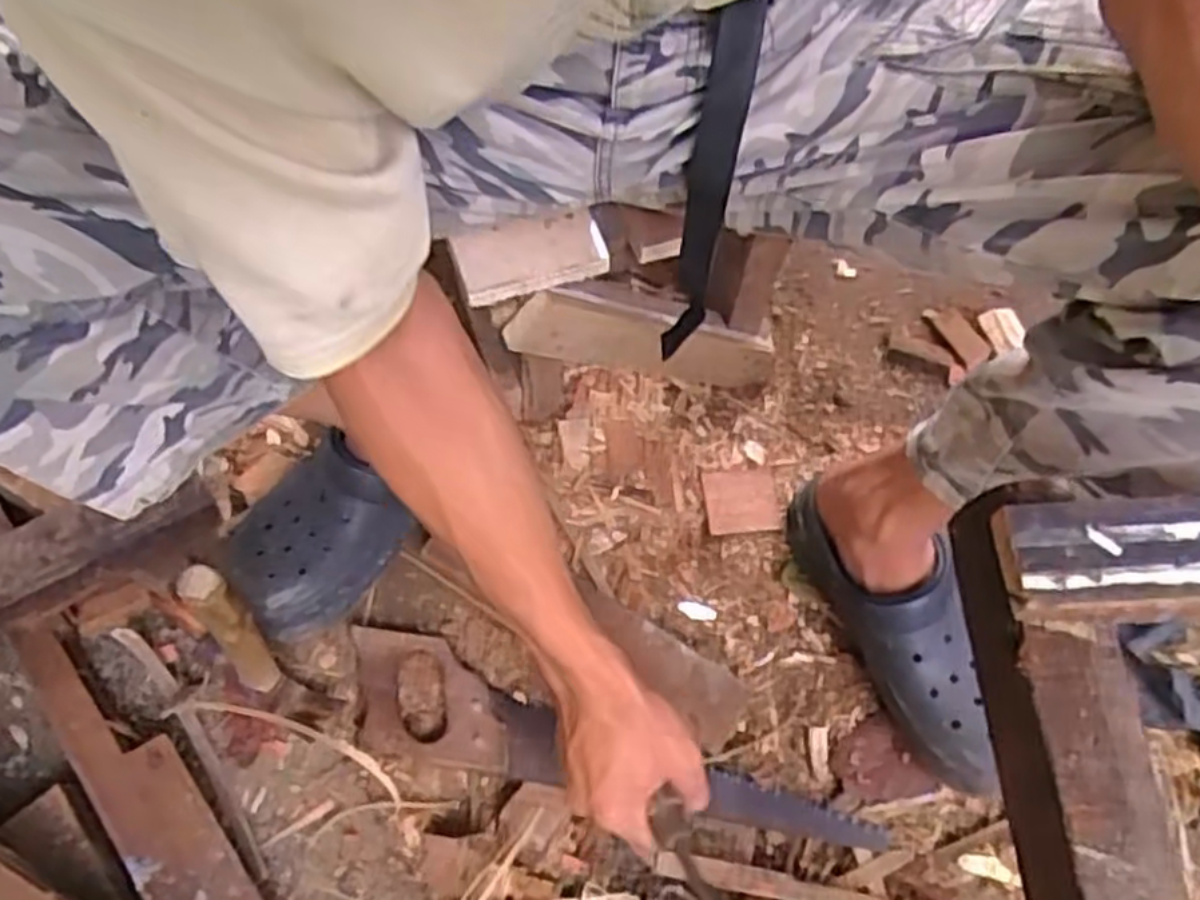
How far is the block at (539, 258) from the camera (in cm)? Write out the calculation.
Endpoints: (456, 274), (601, 233)
Actual size ≈ 10.5 cm
Size in pixels = √((601 - 456)² + (274 - 233)²) = 151 px
Focal length ≈ 930 px
Depth = focal length × actual size / size in pixels = 930 × 10.5 / 151 = 64.7 cm
